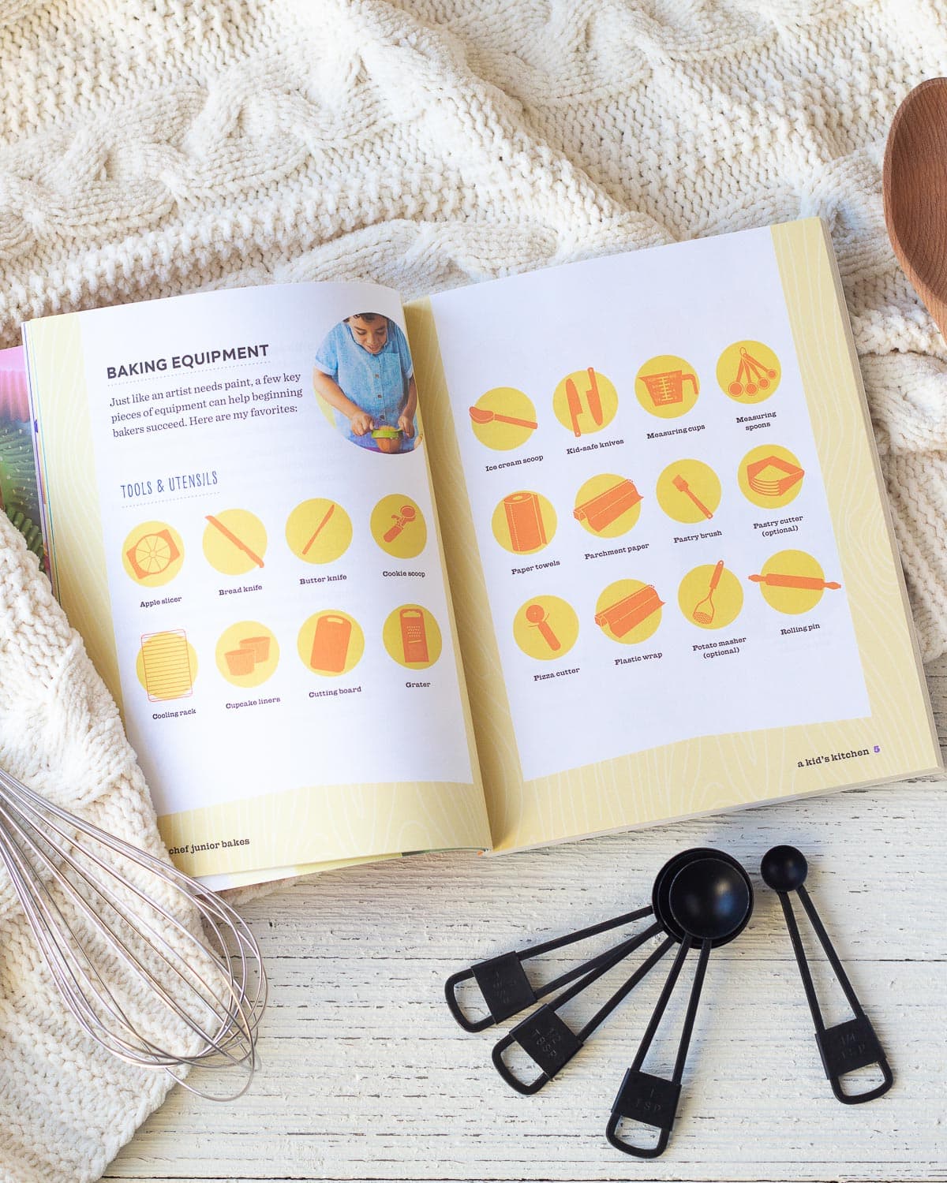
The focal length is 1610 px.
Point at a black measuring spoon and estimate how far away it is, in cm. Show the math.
Position in the image: (693, 922)
Edge pixels: (634, 1154), (716, 851)
Apparent span = √((716 − 634)² + (1154 − 851)²) = 314 px
Real span ≈ 12.9 cm
Depth = focal length × real span / apparent span = 1610 × 12.9 / 314 = 66.1 cm
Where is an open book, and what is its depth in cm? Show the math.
Position in the image: (478, 553)
Edge pixels: (52, 560), (890, 546)
Apparent span = √((890 − 52)² + (560 − 546)²) = 838 px
Real span ≈ 34.9 cm
Depth = focal length × real span / apparent span = 1610 × 34.9 / 838 = 67.1 cm
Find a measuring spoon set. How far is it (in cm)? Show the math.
Position in the image: (679, 924)
Edge pixels: (469, 1031), (835, 953)
Apparent span = √((835 − 469)² + (1031 − 953)²) = 374 px
Real span ≈ 15.4 cm
Depth = focal length × real span / apparent span = 1610 × 15.4 / 374 = 66.3 cm
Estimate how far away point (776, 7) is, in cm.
71.9
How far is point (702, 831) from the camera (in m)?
0.685
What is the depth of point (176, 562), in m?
0.652
